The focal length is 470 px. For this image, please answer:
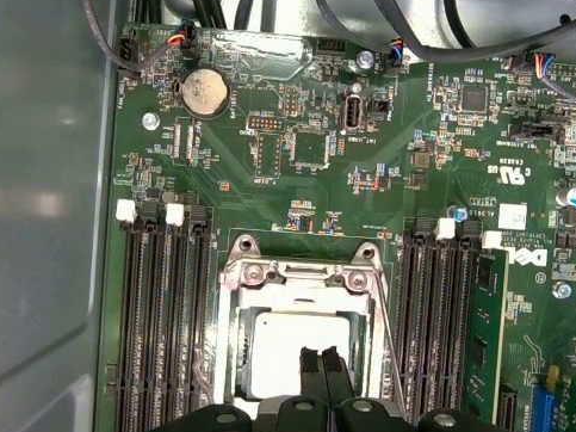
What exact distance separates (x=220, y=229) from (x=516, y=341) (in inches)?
5.91

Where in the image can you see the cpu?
(296,349)

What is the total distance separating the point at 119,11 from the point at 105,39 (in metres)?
0.039

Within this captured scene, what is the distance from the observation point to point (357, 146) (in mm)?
218

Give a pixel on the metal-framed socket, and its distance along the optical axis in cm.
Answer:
[298, 271], 21.1 cm

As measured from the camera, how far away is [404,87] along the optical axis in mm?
218

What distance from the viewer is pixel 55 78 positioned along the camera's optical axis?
0.164 m

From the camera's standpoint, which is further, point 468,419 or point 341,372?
point 341,372

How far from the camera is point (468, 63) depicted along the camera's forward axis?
0.715ft

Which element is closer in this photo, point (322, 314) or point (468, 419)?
point (468, 419)

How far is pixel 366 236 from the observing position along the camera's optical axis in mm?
219

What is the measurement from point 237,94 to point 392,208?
8.8 centimetres

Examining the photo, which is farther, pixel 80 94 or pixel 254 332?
pixel 254 332

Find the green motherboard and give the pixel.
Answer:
(310,171)

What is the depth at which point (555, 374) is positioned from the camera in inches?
8.34

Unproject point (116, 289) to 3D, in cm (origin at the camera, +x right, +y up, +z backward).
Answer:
(-7.8, -3.3, -21.6)

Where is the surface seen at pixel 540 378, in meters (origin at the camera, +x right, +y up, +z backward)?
(0.121, -0.078, -0.223)

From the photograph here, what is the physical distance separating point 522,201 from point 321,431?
0.165m

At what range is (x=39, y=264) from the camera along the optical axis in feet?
0.536

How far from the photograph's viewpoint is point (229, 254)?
0.218 metres
